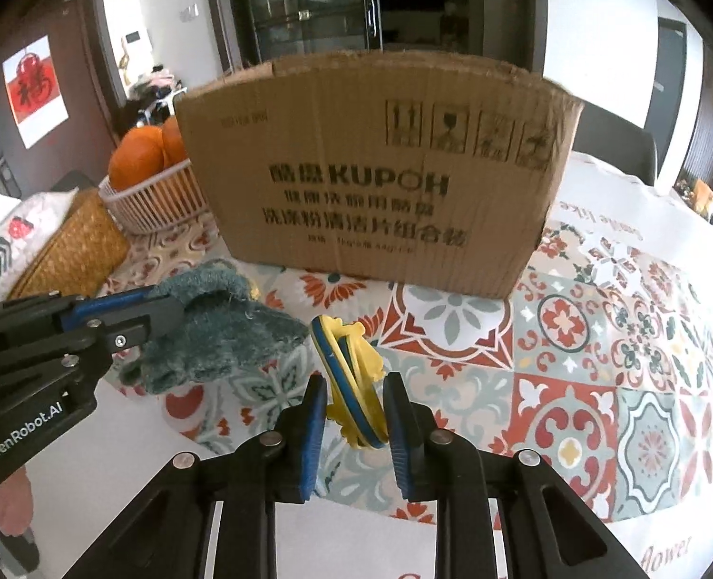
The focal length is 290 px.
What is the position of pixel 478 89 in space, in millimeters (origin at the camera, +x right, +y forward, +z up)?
(52, 97, 87)

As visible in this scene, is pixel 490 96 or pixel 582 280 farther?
pixel 582 280

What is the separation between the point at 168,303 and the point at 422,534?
0.556 feet

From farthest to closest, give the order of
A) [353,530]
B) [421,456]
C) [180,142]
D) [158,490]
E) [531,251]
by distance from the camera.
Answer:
[180,142] → [531,251] → [353,530] → [421,456] → [158,490]

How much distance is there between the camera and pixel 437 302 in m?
0.204

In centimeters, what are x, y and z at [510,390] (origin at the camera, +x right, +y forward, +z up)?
(9.6, 15.7, -6.1)

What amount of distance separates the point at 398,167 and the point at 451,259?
70mm

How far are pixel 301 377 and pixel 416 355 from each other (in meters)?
0.074

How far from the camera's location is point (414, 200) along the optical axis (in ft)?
0.505

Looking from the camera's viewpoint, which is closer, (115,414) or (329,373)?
(329,373)

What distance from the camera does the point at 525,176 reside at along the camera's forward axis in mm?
120

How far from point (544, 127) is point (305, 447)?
0.157 meters

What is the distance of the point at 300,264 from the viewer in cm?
22.4

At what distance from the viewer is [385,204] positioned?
6.35 inches

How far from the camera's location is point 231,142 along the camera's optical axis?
149mm

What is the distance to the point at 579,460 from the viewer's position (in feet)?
0.387

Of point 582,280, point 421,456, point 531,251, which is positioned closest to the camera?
point 421,456

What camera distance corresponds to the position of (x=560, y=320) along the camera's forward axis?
18.5cm

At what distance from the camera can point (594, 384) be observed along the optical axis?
0.148 metres

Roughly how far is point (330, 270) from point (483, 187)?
0.417 feet

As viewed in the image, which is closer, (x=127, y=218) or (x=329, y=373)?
(x=329, y=373)

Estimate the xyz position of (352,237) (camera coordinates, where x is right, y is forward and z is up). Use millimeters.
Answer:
(-3, 190, 34)

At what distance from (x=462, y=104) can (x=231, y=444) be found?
218 mm
